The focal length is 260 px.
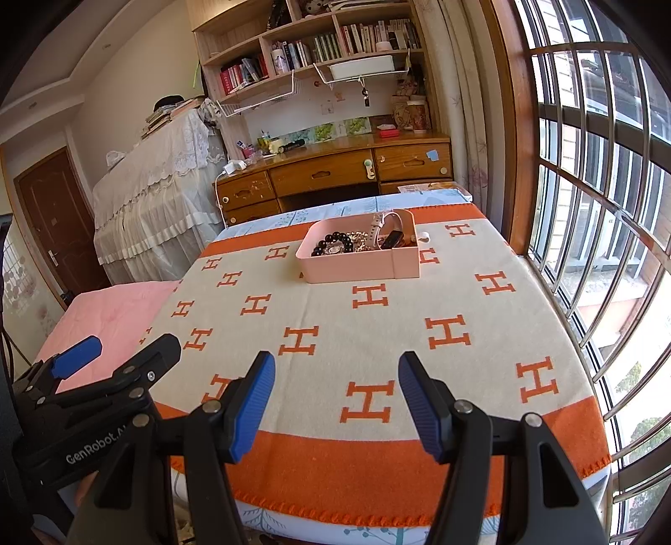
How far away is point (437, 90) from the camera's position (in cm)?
80.7

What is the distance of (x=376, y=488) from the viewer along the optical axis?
0.515 feet

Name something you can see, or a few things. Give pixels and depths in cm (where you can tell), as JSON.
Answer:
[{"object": "wooden desk", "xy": [336, 172], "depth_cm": 105.6}, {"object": "pink quilt", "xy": [109, 310]}, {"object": "barred window", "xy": [587, 210]}, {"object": "strap", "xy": [384, 227]}, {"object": "pink box", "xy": [361, 266], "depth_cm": 34.9}, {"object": "black bead bracelet", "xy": [334, 241]}]

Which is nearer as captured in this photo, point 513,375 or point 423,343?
point 513,375

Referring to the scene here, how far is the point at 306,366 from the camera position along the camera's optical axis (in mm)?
272

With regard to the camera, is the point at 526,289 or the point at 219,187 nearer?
the point at 526,289

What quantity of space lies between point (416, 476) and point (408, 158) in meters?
1.09

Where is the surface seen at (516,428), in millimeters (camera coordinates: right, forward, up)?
(62, 62, -48)

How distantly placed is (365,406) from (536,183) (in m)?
0.92

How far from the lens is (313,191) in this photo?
1215 millimetres

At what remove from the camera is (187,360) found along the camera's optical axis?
31.5 cm

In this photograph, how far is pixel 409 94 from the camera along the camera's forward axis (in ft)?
3.52

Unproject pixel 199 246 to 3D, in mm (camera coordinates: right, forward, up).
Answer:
(-783, 1306, 243)

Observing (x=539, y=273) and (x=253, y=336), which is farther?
(x=539, y=273)

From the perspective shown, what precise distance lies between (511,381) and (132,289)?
126.6 cm

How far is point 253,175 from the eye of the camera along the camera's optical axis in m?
1.11

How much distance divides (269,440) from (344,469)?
78mm

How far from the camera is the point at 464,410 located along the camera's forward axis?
71mm
